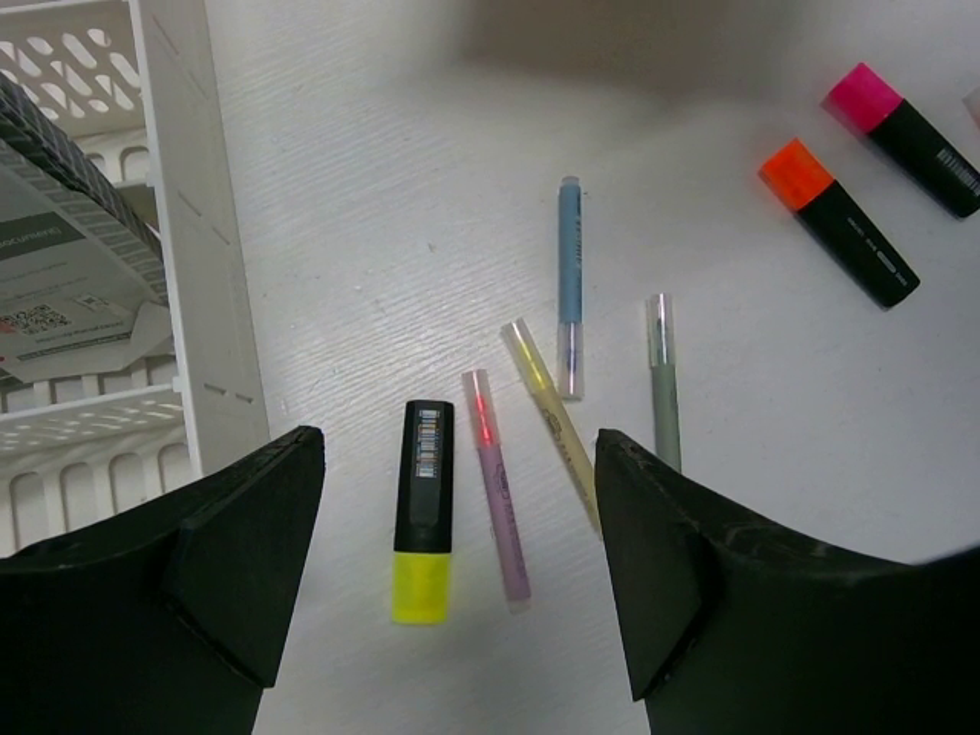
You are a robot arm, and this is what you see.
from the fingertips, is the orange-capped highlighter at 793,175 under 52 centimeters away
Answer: yes
